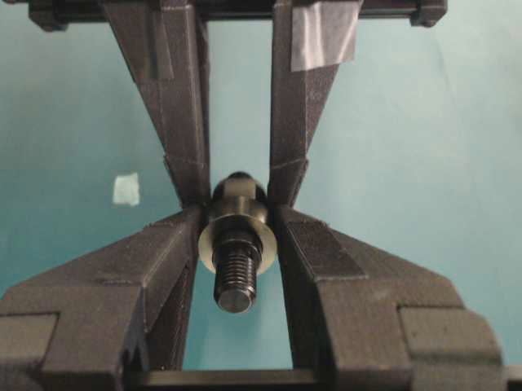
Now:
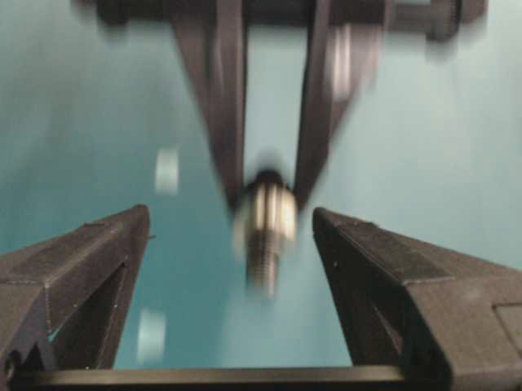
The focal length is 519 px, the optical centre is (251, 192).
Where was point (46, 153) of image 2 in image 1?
out of view
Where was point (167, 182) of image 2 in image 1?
[129, 194]
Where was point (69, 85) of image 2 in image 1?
[17, 95]
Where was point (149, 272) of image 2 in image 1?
hidden
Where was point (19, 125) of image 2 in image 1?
out of view
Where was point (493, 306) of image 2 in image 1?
on the gripper
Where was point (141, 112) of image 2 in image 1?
[98, 121]
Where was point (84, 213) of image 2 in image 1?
[32, 234]
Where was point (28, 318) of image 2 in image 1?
on the gripper
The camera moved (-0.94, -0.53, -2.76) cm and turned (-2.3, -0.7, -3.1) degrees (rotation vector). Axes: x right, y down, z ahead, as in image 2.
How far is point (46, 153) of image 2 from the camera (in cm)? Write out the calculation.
Match in image 1: out of view, so can't triangulate
Depth by eye: about 24.6 cm
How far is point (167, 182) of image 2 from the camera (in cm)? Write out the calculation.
Match in image 1: (129, 194)
Lens distortion: small
Corrected for the turn = (129, 194) rotated by (2.3, 0.7, 3.1) degrees = (136, 167)
Shift in x = 136 - 167 = -31 px
Pixels from centre = 136 - 251 = -115 px
Depth = (focal length * move right - pixels from centre * move ahead) / shift = (519 * (-0.94) - (-115) * (-2.76)) / (-31) = (-487.86 - 317.4) / (-31) = -805.26 / (-31) = 26.0 cm
